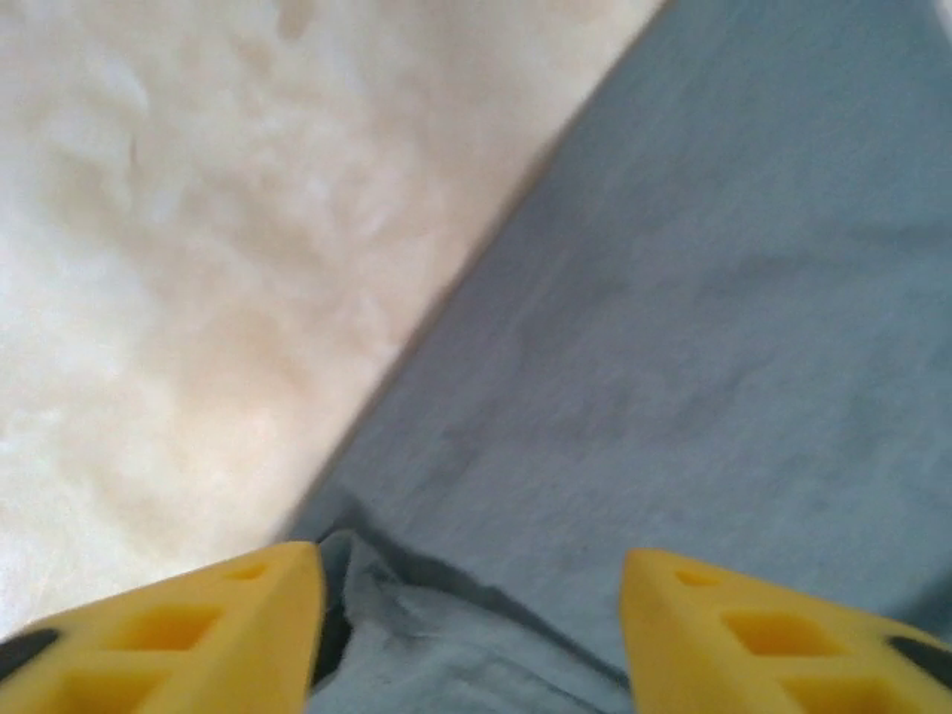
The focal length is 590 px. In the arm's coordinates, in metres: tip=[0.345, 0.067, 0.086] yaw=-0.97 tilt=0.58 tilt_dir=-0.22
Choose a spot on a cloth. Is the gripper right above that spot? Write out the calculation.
Cloth: pixel (692, 356)
Where the gripper would land: (355, 469)
Gap right in the picture ≈ 0.118 m
Gap up in the picture ≈ 0.028 m
Picture right, in the arm's axes = (cos(yaw), sin(yaw)) = (cos(-0.97), sin(-0.97)) = (0.565, -0.825)
Picture up, in the arm's axes = (-sin(yaw), cos(yaw)) = (0.825, 0.565)
Move = gap right * picture right + gap up * picture up = 0.118 * (0.565, -0.825) + 0.028 * (0.825, 0.565) = (0.090, -0.082) m
New position = tip + move = (0.345, 0.067) + (0.090, -0.082) = (0.435, -0.015) m
Length of the move = sqrt(0.090^2 + (-0.082)^2) = 0.122 m
Lined up (within 0.02 m)? 0.122 >= 0.02, so no
